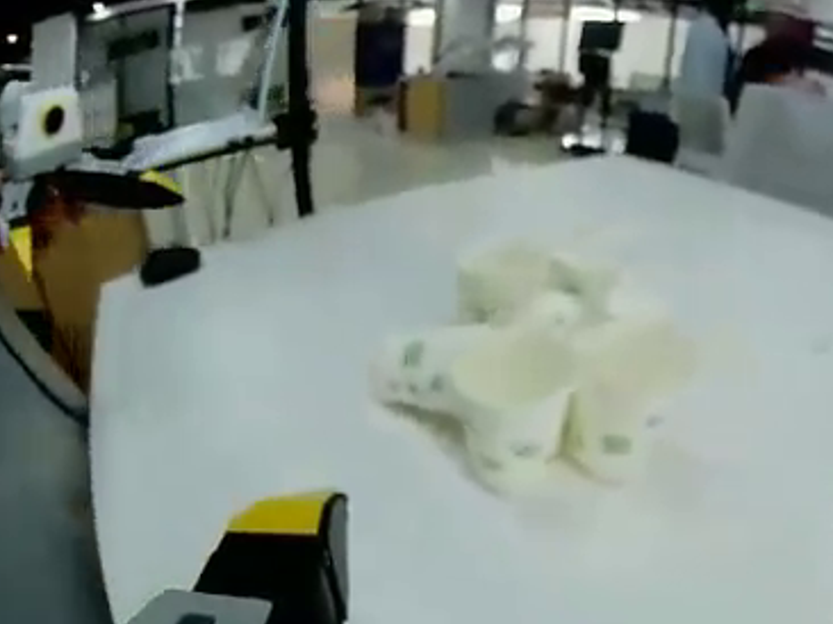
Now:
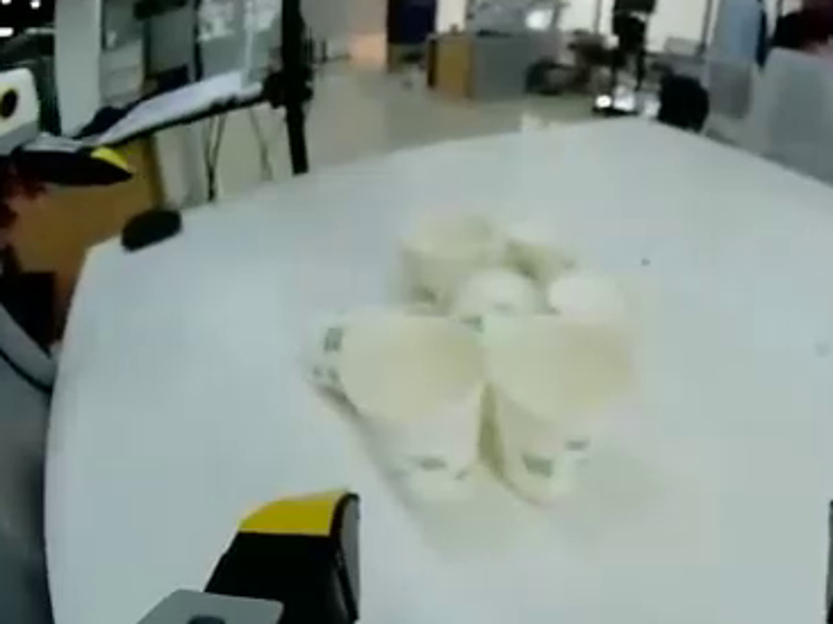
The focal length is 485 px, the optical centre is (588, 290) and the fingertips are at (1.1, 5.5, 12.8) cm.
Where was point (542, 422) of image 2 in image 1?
[623, 407]
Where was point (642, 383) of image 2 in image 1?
[696, 376]
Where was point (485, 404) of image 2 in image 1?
[569, 399]
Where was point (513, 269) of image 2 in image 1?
[558, 287]
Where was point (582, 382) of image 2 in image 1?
[653, 372]
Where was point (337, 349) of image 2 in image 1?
[416, 363]
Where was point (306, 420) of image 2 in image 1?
[380, 430]
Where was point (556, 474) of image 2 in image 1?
[633, 453]
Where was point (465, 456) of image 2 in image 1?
[553, 444]
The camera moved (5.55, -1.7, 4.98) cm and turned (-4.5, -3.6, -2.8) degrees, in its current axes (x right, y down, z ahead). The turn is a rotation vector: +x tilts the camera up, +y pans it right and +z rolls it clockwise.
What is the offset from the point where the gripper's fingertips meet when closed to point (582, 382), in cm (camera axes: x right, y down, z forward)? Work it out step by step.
Same point in image 1: (653, 372)
Lens distortion: small
Corrected for the turn = (653, 372) rotated by (4.5, 3.6, 2.8) degrees = (680, 338)
Parallax in x = 680 - 582 = 98 px
Pixels from centre = 680 - 588 = 92 px
Depth = (focal length × move right - pixels from centre × move ahead) / parallax = (485 × 5.55 - 92 × 4.98) / 98 = (2691.75 - 458.16) / 98 = 2233.59 / 98 = 22.8 cm
Right of the camera = (x - centre x) × depth / focal length = (582 - 588) × 22.8 / 485 = -0.3 cm
Down from the camera = (y - centre y) × depth / focal length = (382 - 290) × 22.8 / 485 = 4.3 cm
Offset = (right, down, depth) - fingertips = (-0.3, 4.3, 22.8) - (1.1, 5.5, 12.8) = (-1.4, -1.2, 10.0) cm
Between the fingers? no
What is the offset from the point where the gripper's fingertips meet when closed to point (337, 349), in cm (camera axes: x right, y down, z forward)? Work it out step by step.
Same point in image 1: (416, 363)
Lens distortion: too large to triangulate
Depth by eye ≈ 26.2 cm
Right of the camera ≈ -15.0 cm
Down from the camera ≈ 3.6 cm
Offset = (right, down, depth) - fingertips = (-15.0, 3.6, 26.2) - (1.1, 5.5, 12.8) = (-16.1, -1.9, 13.4) cm
Between the fingers? no
